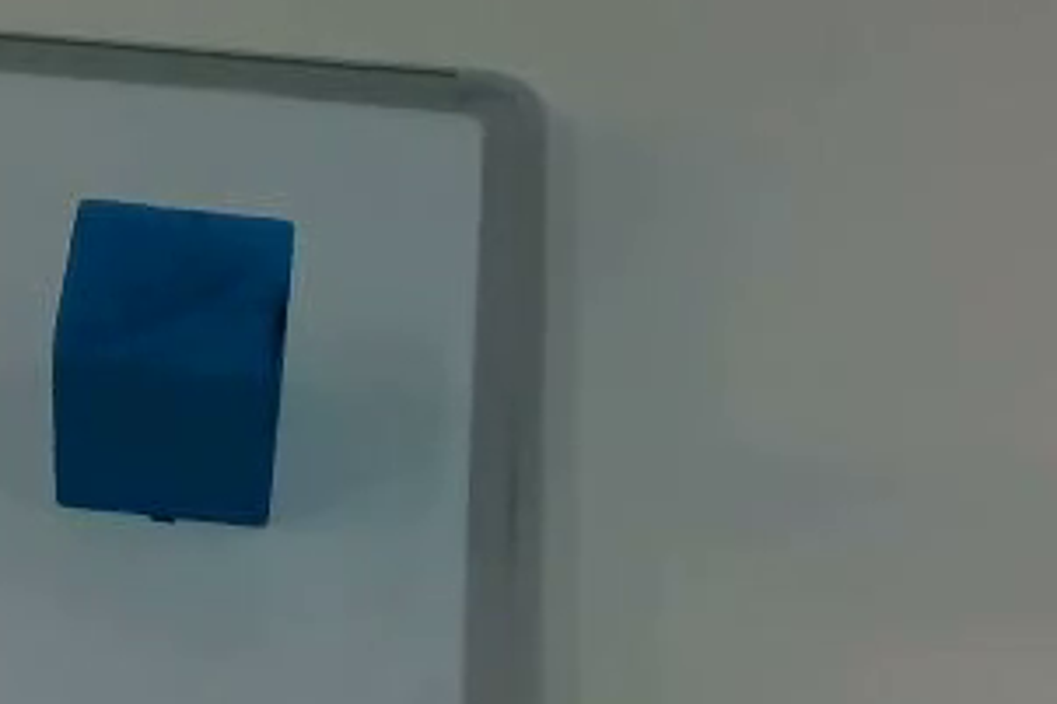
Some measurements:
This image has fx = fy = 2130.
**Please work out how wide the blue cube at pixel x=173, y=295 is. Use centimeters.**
4.8 cm

